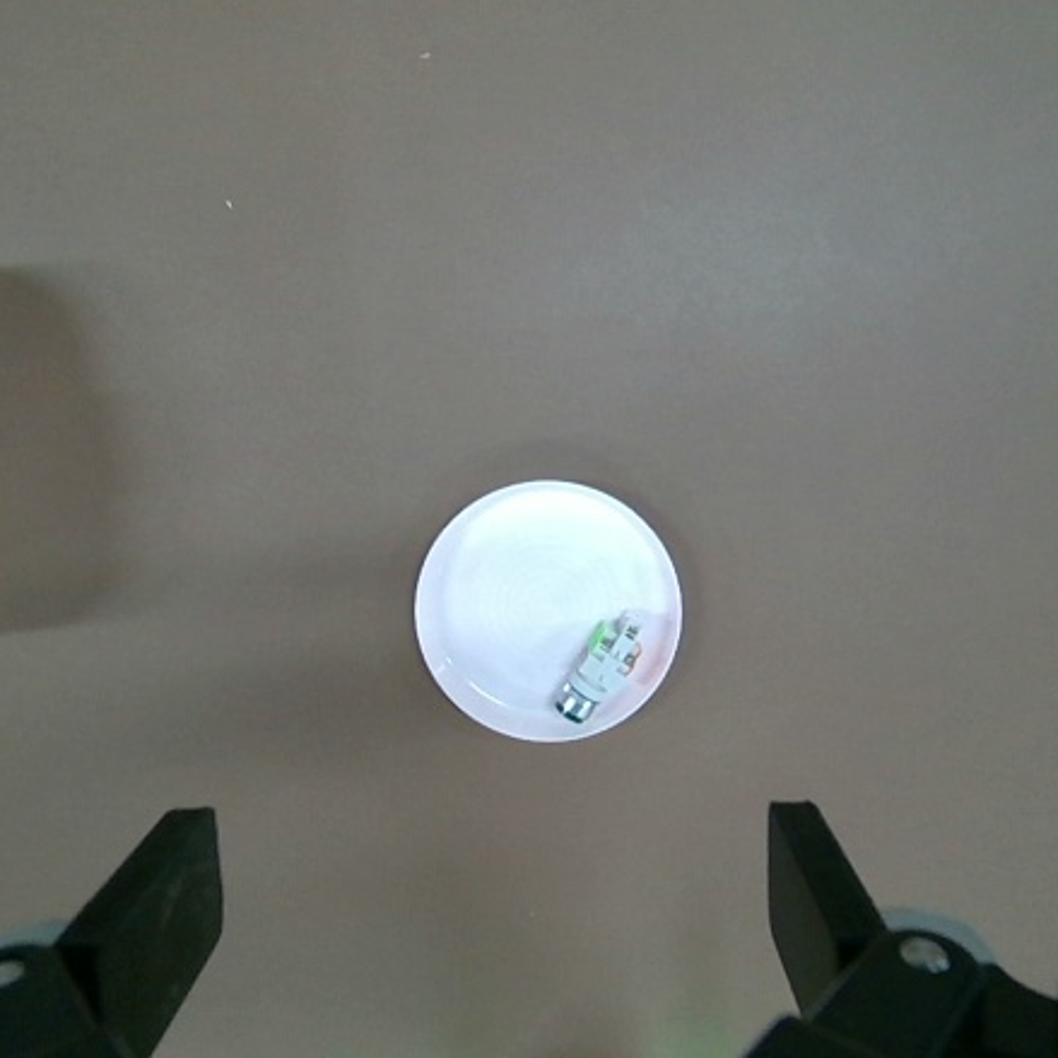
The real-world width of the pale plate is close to 18.3 centimeters.
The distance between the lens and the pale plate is 65.0 centimeters.
